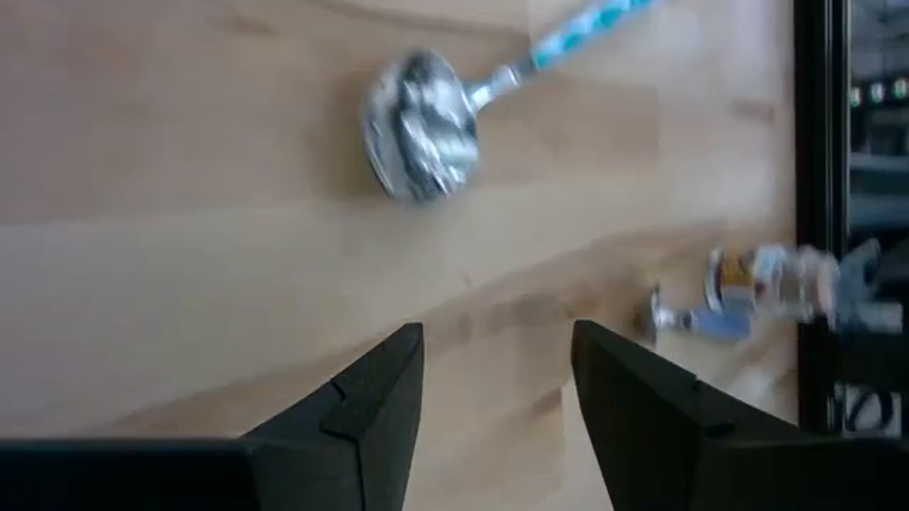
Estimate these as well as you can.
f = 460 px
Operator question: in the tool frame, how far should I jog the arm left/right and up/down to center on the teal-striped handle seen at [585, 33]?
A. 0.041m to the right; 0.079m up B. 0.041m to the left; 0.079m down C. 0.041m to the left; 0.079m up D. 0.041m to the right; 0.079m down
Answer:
A
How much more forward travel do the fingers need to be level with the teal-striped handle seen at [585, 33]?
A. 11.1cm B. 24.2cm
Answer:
A
